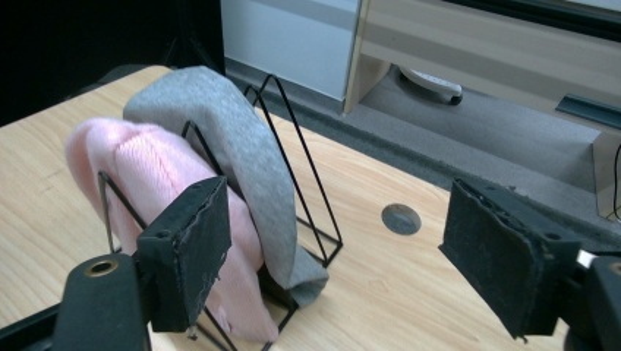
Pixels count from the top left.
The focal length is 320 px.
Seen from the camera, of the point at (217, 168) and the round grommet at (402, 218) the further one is the round grommet at (402, 218).
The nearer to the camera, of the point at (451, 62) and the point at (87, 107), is the point at (87, 107).
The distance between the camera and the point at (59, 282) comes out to 309 mm.
